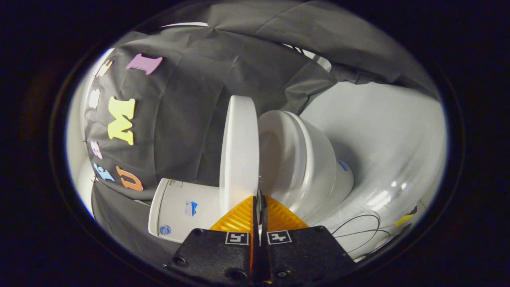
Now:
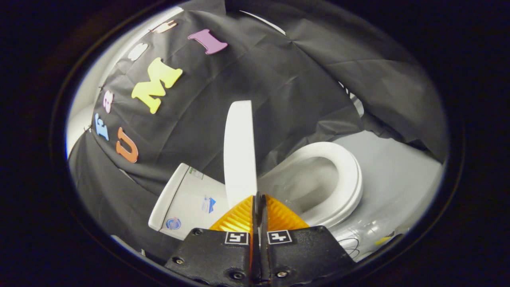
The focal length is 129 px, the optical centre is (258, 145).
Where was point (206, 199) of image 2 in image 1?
[188, 203]
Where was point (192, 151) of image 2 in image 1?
[178, 163]
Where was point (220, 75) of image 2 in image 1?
[167, 87]
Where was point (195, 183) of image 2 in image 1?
[176, 192]
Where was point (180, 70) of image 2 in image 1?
[132, 99]
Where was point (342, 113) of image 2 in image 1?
[304, 72]
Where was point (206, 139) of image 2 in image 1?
[185, 147]
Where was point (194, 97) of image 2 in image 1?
[156, 115]
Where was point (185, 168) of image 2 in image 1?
[165, 182]
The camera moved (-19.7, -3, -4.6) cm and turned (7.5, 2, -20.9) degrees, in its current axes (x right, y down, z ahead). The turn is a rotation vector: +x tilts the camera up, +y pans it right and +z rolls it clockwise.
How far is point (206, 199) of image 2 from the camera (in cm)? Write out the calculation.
In image 1: (188, 203)
Lens distortion: too large to triangulate
Depth: about 42.8 cm
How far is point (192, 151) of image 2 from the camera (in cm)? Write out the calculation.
In image 1: (178, 163)
Lens distortion: too large to triangulate
Depth: about 92.3 cm
